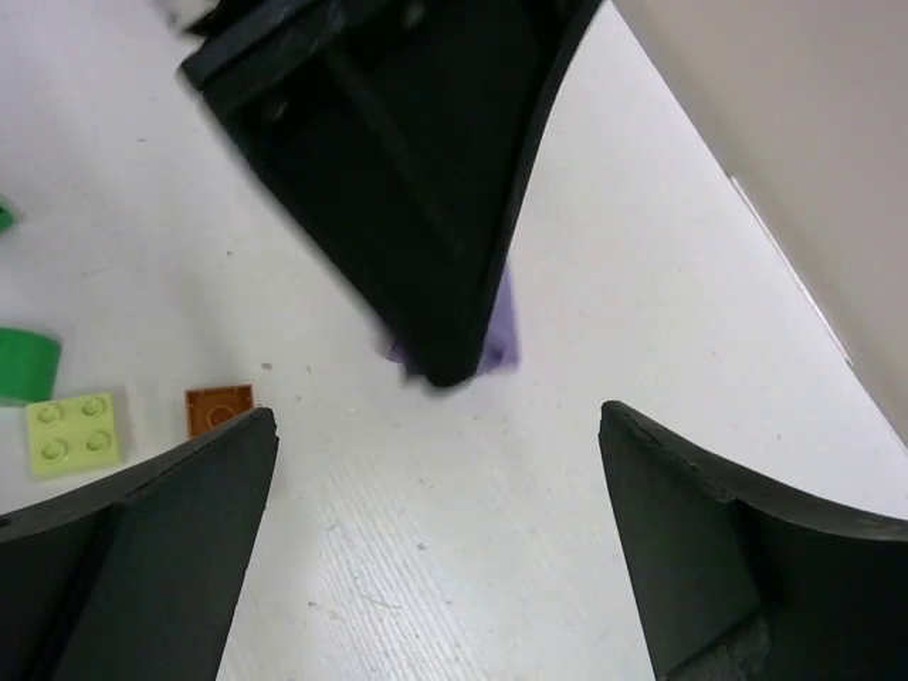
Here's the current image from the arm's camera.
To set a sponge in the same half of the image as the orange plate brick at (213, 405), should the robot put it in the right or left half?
left

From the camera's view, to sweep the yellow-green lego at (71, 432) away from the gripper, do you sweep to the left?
yes

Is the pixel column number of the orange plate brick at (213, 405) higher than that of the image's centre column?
no

